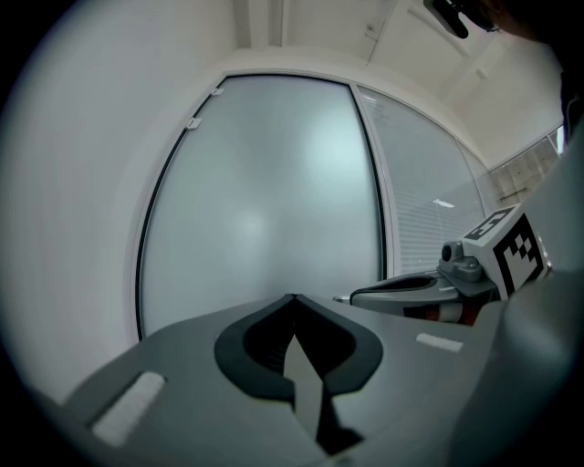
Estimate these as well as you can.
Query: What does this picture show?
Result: A fisheye view from a gripper with black fingers facing a frosted door with a dark edge, with white walls around it and another gripper-like device with a black-and-white marker on the right.
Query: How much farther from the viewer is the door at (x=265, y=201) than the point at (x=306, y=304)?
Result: 33.1 cm
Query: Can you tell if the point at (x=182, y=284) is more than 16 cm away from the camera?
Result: yes
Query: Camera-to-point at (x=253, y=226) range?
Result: 40.5 cm
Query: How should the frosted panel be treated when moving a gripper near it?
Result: Gently, without striking it
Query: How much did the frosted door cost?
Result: The photo doesn't show its price, so I can't tell.
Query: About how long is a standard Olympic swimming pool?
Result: An Olympic swimming pool is 50 metres long.
